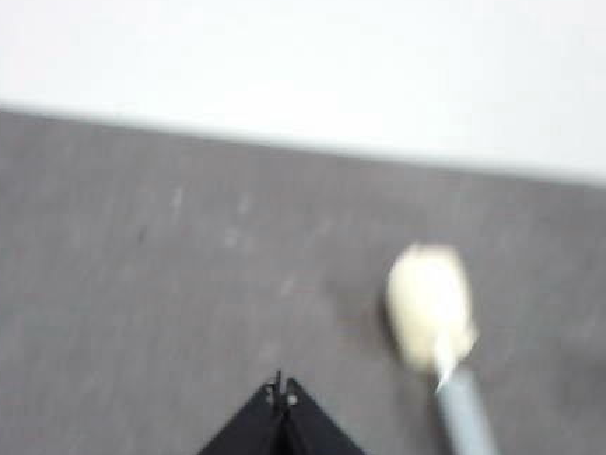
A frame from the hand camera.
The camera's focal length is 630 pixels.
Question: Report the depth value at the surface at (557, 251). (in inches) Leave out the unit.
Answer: 25.9

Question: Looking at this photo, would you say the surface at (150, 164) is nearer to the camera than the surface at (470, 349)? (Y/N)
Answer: N.

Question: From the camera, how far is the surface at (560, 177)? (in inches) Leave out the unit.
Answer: 33.8

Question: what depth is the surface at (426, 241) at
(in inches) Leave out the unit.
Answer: 24.4

